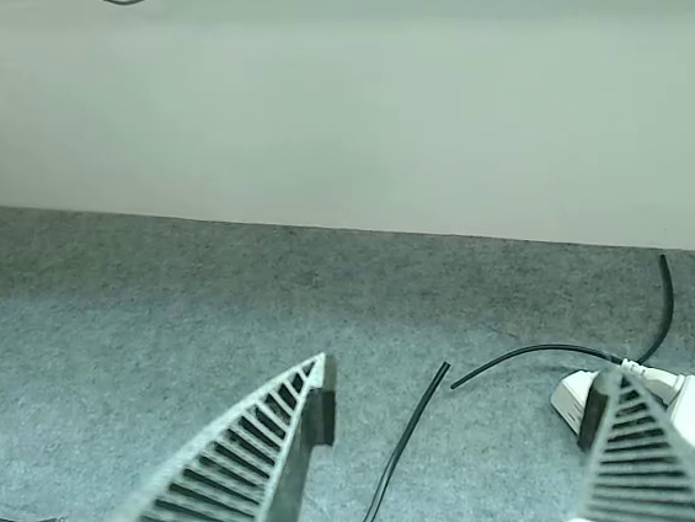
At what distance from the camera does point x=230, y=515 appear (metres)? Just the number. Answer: 0.085
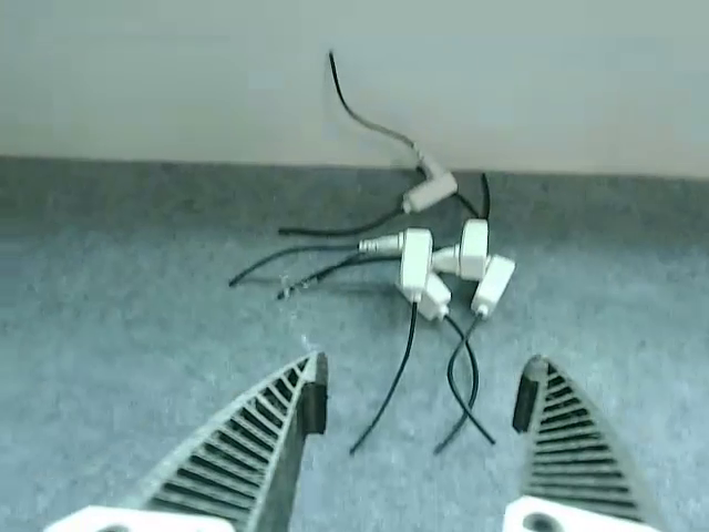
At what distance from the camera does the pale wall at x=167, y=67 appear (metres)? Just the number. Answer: 0.463
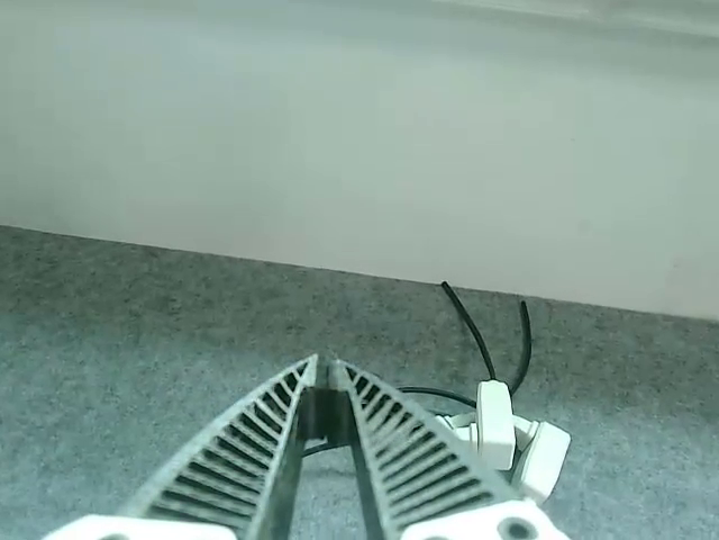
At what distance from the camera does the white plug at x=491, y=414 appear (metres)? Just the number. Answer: 0.312
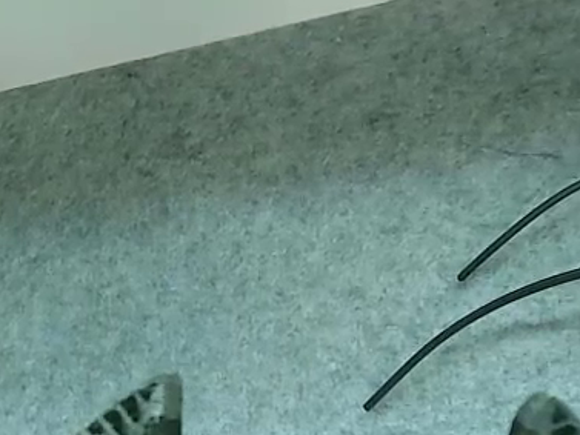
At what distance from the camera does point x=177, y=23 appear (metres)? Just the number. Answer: 0.398
